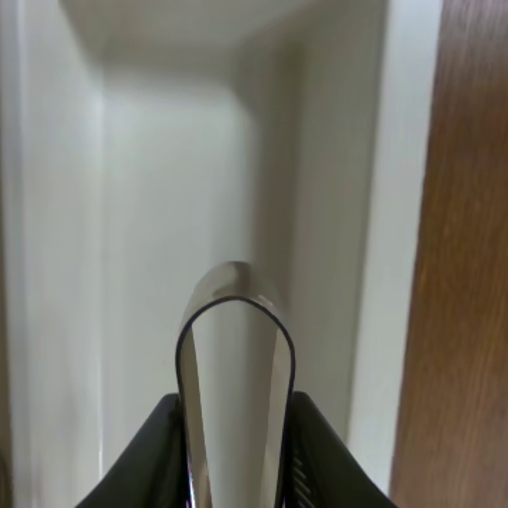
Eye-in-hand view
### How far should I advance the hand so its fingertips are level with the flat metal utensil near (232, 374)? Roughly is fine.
71 millimetres

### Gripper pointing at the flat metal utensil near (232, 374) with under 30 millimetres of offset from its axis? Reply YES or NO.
NO

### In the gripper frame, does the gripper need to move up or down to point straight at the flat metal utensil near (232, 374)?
down

